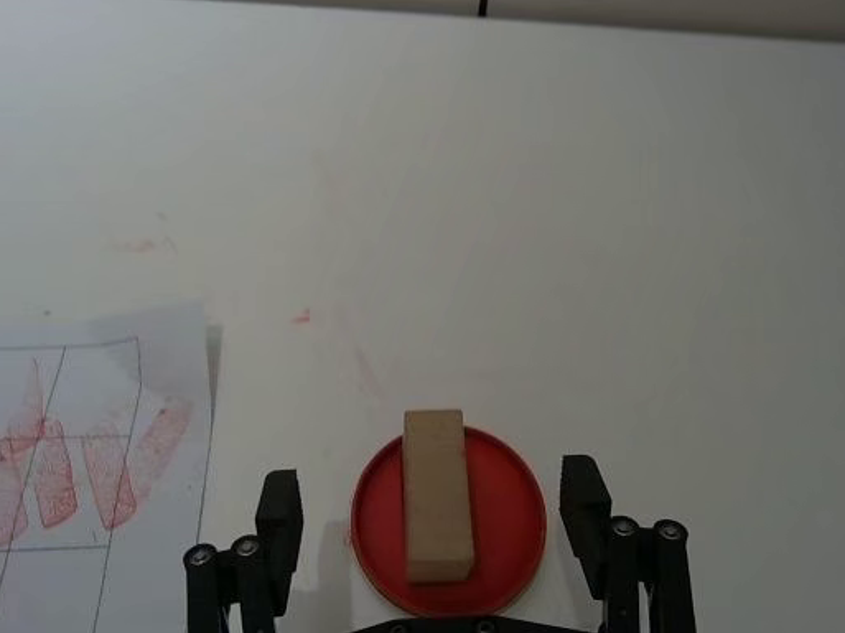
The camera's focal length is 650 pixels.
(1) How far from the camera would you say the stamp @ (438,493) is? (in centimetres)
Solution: 20.6 cm.
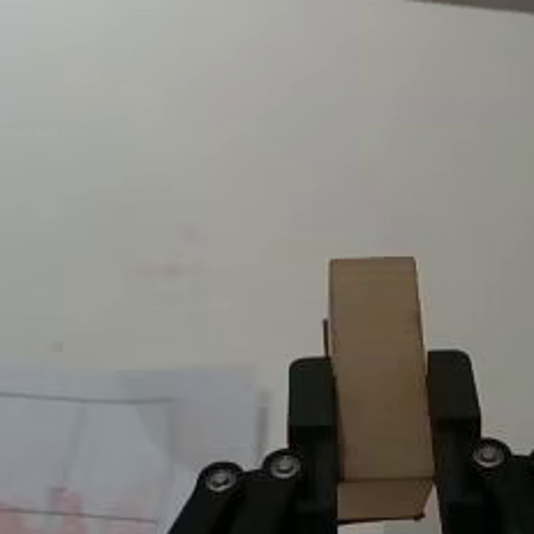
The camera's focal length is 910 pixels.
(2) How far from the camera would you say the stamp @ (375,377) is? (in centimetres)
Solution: 16.3 cm.
